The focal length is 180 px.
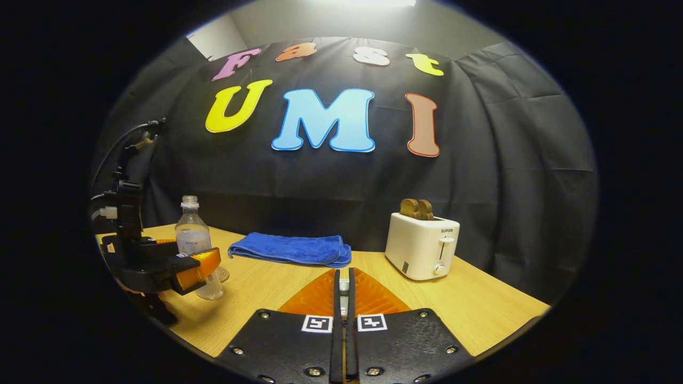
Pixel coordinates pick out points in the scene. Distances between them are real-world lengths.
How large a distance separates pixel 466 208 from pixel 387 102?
0.56 metres

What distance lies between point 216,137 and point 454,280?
0.98m

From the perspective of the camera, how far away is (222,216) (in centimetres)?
57.0

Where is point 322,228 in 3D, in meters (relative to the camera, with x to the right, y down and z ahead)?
(-0.069, 0.123, 0.569)

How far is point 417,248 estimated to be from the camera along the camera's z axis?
33.8 centimetres

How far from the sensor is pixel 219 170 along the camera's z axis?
0.54 m

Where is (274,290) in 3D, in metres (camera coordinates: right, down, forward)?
(-0.138, 0.217, 0.275)

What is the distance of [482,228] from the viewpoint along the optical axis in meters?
0.48

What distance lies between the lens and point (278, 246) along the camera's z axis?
0.46 metres

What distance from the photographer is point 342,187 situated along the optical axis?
555 millimetres

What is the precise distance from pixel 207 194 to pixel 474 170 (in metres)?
1.10

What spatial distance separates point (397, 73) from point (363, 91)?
0.805ft

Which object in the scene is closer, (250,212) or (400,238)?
(400,238)

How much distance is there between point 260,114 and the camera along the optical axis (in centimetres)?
53.3

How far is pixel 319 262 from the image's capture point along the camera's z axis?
421 mm

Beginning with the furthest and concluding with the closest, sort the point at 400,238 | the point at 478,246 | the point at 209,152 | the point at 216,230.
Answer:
the point at 216,230 → the point at 209,152 → the point at 478,246 → the point at 400,238

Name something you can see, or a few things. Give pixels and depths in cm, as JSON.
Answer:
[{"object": "round tan coaster", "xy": [221, 274], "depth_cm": 27.6}]

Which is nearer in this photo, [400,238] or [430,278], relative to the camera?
[430,278]
